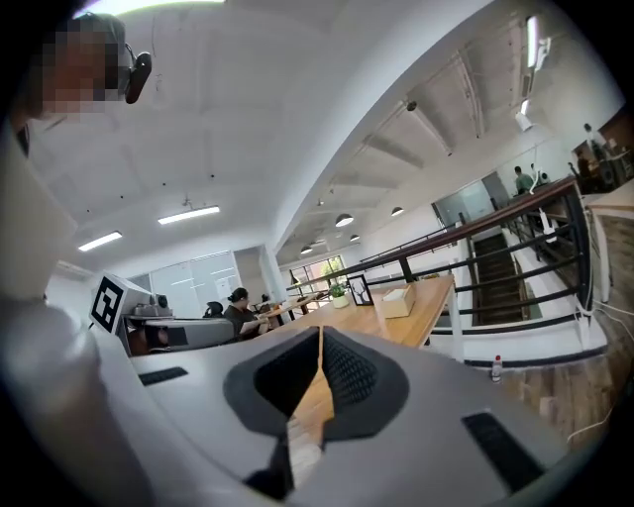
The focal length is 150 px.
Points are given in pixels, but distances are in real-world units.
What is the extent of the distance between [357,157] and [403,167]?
2433 millimetres

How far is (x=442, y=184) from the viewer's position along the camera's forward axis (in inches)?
178.47

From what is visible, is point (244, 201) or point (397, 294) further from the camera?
point (244, 201)

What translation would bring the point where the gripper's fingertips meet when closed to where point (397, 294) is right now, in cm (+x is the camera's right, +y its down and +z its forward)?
(36.2, 13.0, 52.1)

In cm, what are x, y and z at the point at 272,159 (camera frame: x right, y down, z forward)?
(-106.6, -214.3, 296.5)

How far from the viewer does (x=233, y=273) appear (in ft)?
11.91

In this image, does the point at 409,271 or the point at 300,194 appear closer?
the point at 409,271

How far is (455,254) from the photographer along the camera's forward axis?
12.976 feet

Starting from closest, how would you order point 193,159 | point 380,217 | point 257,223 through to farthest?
1. point 193,159
2. point 257,223
3. point 380,217

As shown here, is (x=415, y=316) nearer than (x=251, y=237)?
Yes

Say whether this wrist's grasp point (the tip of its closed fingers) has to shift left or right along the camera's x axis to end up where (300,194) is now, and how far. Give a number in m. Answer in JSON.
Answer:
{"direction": "left", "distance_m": 0.307}

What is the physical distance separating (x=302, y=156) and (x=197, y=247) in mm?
3485

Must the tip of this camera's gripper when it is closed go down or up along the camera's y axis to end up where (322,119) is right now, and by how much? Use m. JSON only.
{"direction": "up", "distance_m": 1.732}

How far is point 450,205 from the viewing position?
14.919ft

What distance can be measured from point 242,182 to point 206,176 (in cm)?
87.1

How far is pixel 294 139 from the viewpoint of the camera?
2111 mm

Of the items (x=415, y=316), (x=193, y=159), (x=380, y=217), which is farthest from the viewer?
(x=380, y=217)

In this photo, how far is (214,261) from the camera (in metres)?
3.47

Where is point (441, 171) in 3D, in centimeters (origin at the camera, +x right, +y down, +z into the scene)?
(469.0, -321.1, 439.9)

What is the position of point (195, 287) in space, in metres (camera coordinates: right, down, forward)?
(-3.130, 0.833, 3.078)

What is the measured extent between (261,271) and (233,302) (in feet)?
15.57

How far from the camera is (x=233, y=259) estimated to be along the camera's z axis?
3.73 m

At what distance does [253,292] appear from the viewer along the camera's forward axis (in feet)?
19.48

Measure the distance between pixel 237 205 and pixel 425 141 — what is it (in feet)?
20.44

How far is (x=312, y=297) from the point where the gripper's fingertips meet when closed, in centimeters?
236.5

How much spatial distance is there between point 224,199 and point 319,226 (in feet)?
14.47

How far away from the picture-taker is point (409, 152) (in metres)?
4.14
